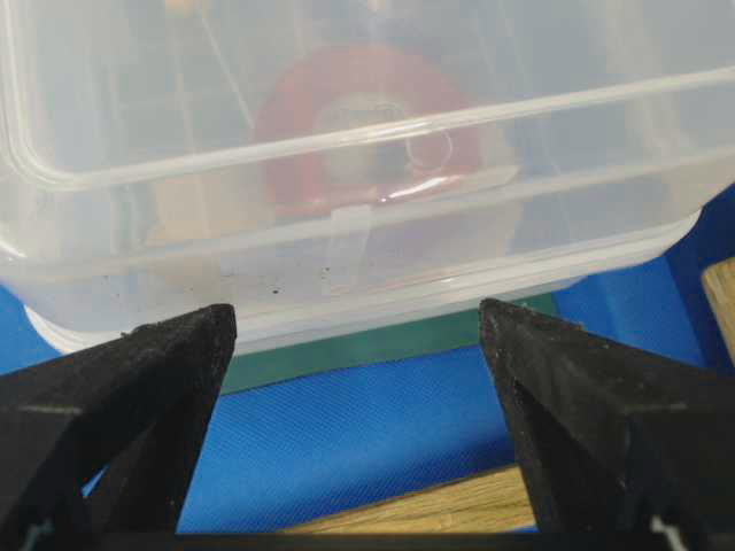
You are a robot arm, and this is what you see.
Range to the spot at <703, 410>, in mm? Approx. 88 millimetres.
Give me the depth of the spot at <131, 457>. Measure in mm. Approx. 122 millimetres.
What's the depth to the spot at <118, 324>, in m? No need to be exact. Approx. 0.20 metres.
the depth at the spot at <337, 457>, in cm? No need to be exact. Approx. 28 centimetres.
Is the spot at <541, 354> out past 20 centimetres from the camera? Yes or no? No.
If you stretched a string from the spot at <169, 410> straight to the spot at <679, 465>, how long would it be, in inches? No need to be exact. Approx. 3 inches.
